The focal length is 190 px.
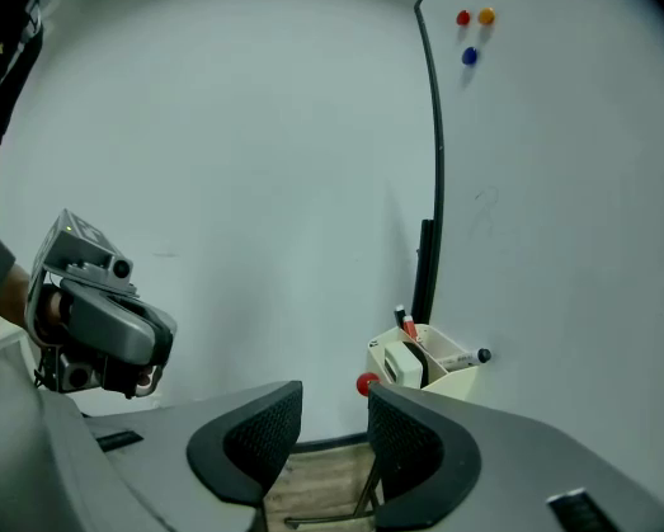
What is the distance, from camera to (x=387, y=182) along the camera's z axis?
0.736 meters

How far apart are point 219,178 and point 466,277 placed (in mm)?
765

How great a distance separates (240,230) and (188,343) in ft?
1.638

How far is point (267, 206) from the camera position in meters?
0.652

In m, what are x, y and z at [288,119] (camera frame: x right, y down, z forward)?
(-0.161, -0.554, 0.633)

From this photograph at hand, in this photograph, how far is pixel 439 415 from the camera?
0.056m

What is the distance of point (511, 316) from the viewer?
14.0cm

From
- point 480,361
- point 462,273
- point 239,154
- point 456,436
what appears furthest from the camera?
point 239,154

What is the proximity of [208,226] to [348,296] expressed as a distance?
0.582 m

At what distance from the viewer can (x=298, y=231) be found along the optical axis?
68.4cm

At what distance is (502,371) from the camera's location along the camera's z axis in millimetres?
135

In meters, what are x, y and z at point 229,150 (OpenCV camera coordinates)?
(-0.368, -0.424, 0.600)

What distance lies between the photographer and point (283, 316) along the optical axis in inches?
27.52

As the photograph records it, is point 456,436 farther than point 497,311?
No

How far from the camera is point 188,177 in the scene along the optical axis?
57.7 centimetres

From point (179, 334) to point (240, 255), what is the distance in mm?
414

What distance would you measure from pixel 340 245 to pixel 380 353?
0.519 meters

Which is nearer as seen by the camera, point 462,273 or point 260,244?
point 462,273

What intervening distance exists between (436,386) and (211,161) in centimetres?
85.3

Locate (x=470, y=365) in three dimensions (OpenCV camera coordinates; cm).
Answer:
(15.2, 10.5, 16.5)

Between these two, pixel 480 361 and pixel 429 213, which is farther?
pixel 429 213

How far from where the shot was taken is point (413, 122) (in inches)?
28.95

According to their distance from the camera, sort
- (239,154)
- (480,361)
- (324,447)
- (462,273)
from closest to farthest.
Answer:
1. (480,361)
2. (462,273)
3. (239,154)
4. (324,447)
